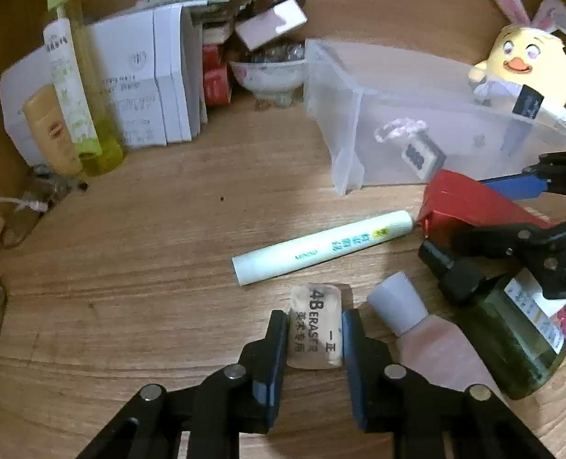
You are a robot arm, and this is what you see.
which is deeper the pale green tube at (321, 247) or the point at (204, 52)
the point at (204, 52)

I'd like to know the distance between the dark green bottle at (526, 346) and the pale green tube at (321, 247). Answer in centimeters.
approx. 11.3 cm

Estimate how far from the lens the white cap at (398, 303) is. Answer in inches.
approx. 4.3 in

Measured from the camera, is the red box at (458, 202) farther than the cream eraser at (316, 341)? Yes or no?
yes

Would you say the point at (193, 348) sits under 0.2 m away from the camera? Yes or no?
yes

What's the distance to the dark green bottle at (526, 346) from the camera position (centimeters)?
approx. 7.6 cm

